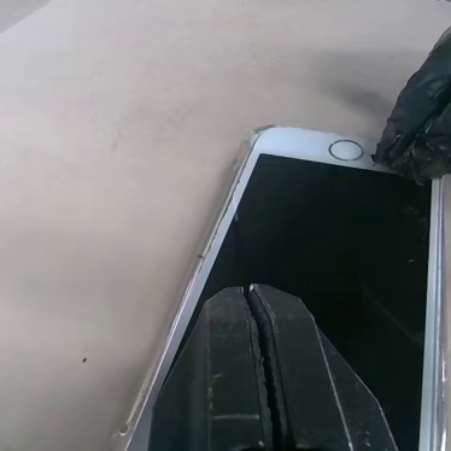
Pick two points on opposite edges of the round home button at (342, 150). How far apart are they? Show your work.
Actual size ≈ 1.1 cm
Edge pixels: (328, 150), (362, 150)
Apparent size = 362 - 328 = 34 px
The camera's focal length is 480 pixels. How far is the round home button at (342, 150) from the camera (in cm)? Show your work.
Distance = focal length × actual size / apparent size = 480 × 1.1 / 34 = 15.5 cm
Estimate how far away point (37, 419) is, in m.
0.10
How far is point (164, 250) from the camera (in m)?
0.13
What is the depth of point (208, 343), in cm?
7.2
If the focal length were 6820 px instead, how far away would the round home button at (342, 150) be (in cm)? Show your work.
Distance = focal length × actual size / apparent size = 6820 × 1.1 / 34 = 220.6 cm
